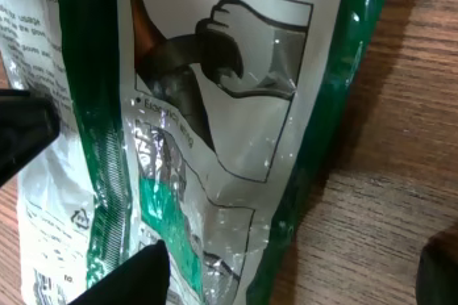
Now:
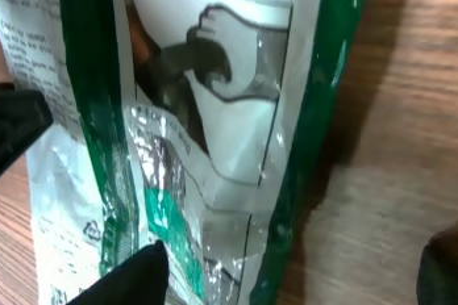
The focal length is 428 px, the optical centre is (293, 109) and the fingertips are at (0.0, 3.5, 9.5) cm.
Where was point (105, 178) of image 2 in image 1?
[98, 166]
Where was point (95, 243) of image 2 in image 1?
[83, 232]
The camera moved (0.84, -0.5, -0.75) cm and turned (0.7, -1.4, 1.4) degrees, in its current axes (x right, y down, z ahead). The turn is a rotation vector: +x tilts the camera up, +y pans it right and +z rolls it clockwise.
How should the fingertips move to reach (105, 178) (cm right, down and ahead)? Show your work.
In image 1: (98, 166)
Lens distortion: small
With the camera's turn undone = (98, 166) rotated by (-0.7, 1.4, -1.4) degrees = (112, 175)
Parallax in x = 112 - 105 = 7 px, too small to triangulate
Estimated depth ≈ 13.6 cm
Right of the camera = (x - centre x) · depth / focal length = (105 - 293) · 13.6 / 428 = -6.0 cm
Down from the camera = (y - centre y) · depth / focal length = (178 - 109) · 13.6 / 428 = 2.2 cm
From the fingertips = (right, down, depth) - fingertips = (-6.0, 2.2, 13.6) - (0.0, 3.5, 9.5) = (-6.0, -1.3, 4.1) cm
Between the fingers? no
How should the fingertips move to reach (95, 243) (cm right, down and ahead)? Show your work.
In image 1: (83, 232)
Lens distortion: small
With the camera's turn undone = (83, 232) rotated by (-0.7, 1.4, -1.4) degrees = (98, 241)
Parallax in x = 98 - 95 = 3 px, too small to triangulate
Estimated depth ≈ 15.5 cm
Right of the camera = (x - centre x) · depth / focal length = (95 - 293) · 15.5 / 428 = -7.2 cm
Down from the camera = (y - centre y) · depth / focal length = (243 - 109) · 15.5 / 428 = 4.9 cm
From the fingertips = (right, down, depth) - fingertips = (-7.2, 4.9, 15.5) - (0.0, 3.5, 9.5) = (-7.2, 1.4, 6.0) cm
Between the fingers? no
